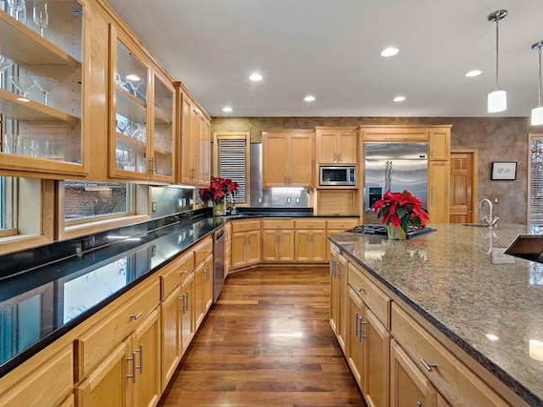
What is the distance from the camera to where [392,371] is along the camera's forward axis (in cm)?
123

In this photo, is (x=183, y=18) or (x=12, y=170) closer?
(x=12, y=170)

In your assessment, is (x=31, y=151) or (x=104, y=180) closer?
(x=31, y=151)

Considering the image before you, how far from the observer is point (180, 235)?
8.52 ft

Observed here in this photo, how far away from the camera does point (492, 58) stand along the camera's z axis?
9.98 feet

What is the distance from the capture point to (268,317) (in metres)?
2.93

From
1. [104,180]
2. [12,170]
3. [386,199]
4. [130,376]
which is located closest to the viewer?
[12,170]

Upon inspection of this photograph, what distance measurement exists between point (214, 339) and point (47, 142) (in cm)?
194

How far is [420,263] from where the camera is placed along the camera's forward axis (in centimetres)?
153

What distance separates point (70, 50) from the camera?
4.75 ft

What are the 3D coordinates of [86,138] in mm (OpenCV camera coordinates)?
(-947, -332, 1488)

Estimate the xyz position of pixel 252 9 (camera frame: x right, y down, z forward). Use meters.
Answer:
(-0.15, -1.48, 2.21)

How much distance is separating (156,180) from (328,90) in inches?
107

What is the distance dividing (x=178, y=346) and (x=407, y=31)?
3.10 metres

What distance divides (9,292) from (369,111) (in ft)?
16.8

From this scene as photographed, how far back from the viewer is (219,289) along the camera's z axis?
3.37 m

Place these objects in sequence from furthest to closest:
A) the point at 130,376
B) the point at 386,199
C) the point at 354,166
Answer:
the point at 354,166, the point at 386,199, the point at 130,376

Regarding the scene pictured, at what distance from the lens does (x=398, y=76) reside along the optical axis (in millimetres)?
3489

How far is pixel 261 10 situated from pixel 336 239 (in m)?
1.88

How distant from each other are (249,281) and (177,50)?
2986 millimetres

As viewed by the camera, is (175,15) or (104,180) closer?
(104,180)

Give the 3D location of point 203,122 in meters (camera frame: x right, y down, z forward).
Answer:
(-0.91, -1.09, 3.92)

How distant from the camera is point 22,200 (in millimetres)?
1524
